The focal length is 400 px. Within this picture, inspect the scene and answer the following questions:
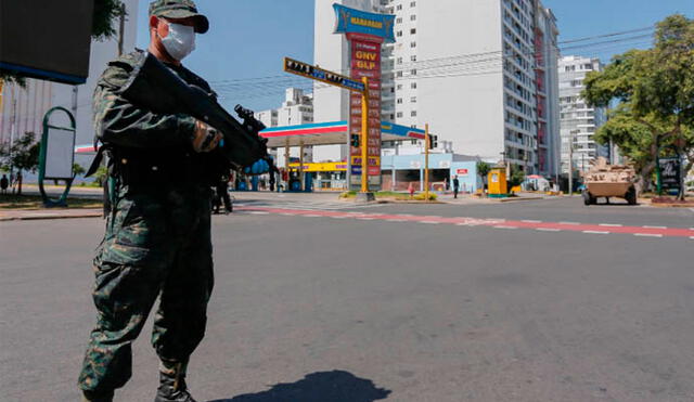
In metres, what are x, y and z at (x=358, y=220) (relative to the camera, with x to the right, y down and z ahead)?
(0.33, 0.56, 11.42)

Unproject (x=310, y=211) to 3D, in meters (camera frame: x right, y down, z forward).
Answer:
(-1.34, 0.40, 14.79)

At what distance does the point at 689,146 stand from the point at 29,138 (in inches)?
1775

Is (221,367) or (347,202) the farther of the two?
(347,202)

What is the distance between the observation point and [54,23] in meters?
12.4

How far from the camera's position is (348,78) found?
67.6ft

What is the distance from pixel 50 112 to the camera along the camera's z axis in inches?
535

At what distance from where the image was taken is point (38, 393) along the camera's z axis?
186 centimetres

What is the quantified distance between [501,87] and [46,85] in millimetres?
66314

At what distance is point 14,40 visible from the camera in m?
11.9

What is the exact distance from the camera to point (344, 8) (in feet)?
104

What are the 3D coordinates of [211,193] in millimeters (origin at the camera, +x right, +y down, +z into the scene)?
(-635, -36, 1881)

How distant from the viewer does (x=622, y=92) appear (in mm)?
30484

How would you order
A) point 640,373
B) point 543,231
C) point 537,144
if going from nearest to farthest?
point 640,373, point 543,231, point 537,144

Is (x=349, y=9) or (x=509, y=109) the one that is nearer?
(x=349, y=9)

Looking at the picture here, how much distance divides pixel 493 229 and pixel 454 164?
122ft

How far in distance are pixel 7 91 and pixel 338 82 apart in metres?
55.3

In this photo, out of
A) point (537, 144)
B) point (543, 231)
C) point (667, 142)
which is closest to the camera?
point (543, 231)

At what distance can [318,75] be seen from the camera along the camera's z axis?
18734mm

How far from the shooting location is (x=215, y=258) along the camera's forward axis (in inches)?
219

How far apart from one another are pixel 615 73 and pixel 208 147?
3807 cm

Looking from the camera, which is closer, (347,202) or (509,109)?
(347,202)

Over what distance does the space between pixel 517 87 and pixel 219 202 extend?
68.3 meters
